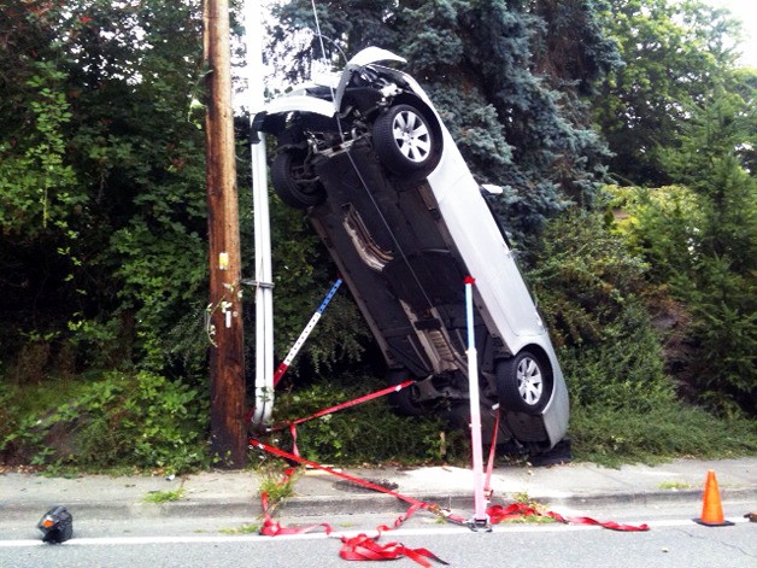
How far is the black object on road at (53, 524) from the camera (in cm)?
554.3
